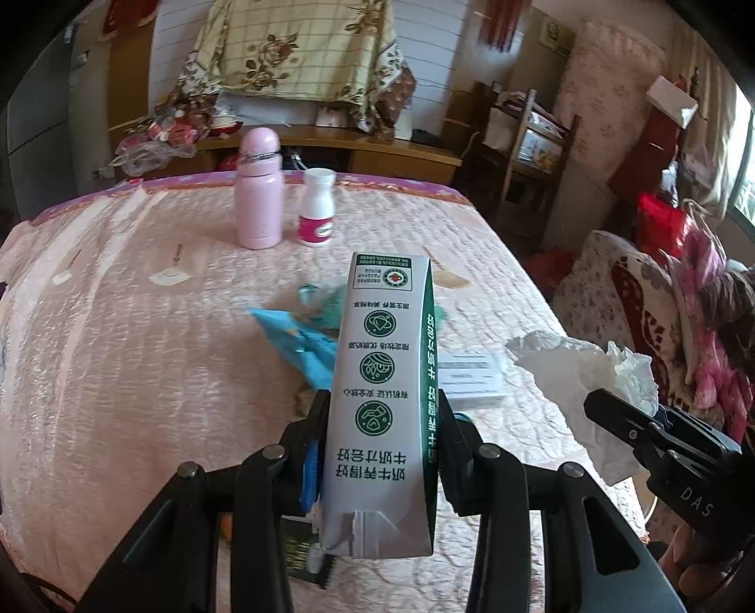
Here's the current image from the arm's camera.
- Give me the width of the tall milk carton, please. I need it in inches. Leave out the unit.
= 1.3
- Depth to the tall milk carton, please. I need it in inches. Leave out the unit.
= 3.6
- Could you estimate how far the flat white pill box is from the camera (inches)? Leave out the unit.
= 9.0
